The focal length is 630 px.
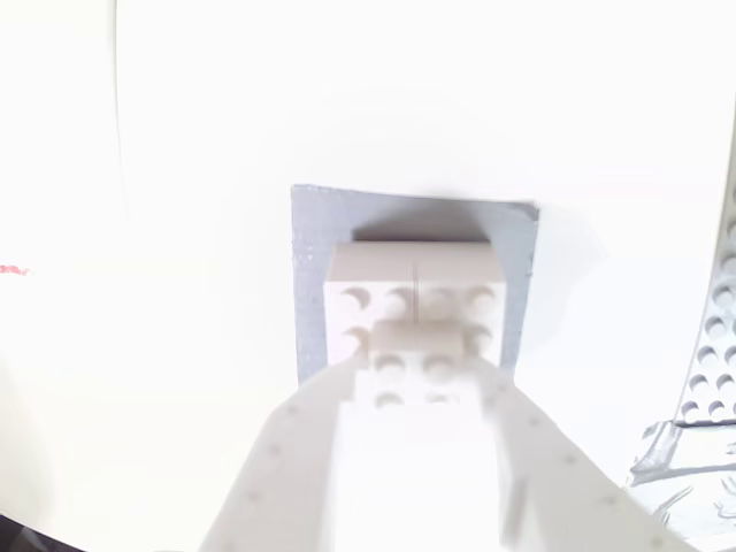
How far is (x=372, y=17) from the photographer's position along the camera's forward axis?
0.370 ft

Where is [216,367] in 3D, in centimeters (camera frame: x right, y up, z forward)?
(-4.2, -2.9, 14.6)

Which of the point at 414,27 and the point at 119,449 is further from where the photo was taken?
the point at 119,449

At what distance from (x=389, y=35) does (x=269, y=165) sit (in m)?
0.04

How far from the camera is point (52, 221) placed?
0.14m

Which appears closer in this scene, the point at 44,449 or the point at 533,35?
the point at 533,35

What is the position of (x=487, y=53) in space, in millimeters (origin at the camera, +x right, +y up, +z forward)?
(19, 37, 113)

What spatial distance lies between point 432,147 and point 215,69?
4.7 cm

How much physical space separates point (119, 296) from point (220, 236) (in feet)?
0.11

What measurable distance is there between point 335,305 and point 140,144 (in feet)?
0.19

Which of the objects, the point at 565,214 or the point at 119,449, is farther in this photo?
the point at 119,449

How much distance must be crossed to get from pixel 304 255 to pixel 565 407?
0.233 ft

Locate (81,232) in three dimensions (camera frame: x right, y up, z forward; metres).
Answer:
(-0.075, 0.004, 0.136)

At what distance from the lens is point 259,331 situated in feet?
0.46

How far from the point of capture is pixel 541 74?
4.47 inches

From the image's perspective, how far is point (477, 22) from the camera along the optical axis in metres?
0.11

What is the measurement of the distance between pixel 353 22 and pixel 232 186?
0.141ft

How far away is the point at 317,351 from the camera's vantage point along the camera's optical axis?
0.14 m

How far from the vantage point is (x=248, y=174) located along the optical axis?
0.13m

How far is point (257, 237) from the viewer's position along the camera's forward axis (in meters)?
0.13

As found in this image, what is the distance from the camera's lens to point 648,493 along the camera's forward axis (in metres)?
0.15
